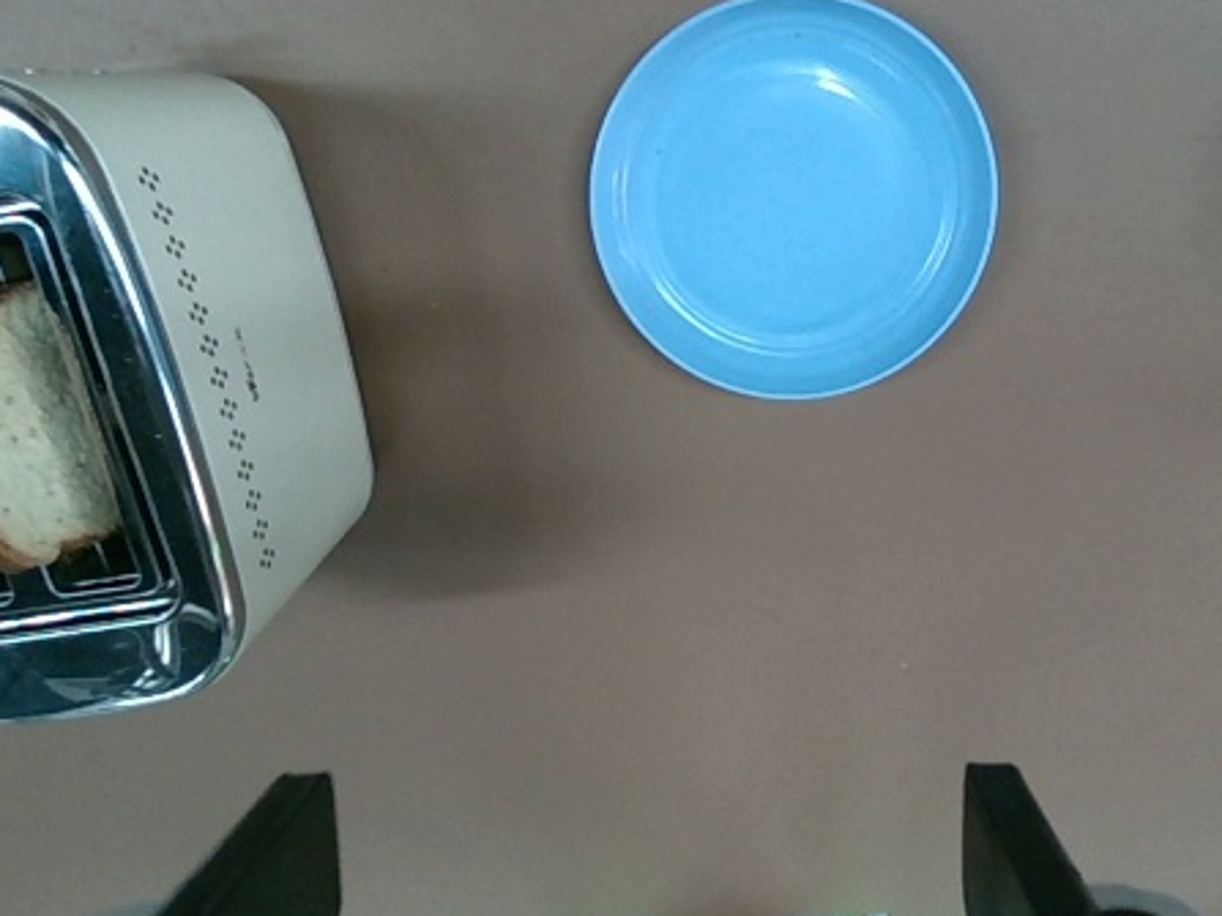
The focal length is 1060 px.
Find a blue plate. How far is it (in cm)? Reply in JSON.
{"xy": [791, 192], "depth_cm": 53.0}
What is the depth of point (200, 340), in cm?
40.9
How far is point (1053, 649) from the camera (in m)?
0.610
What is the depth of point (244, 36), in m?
0.520
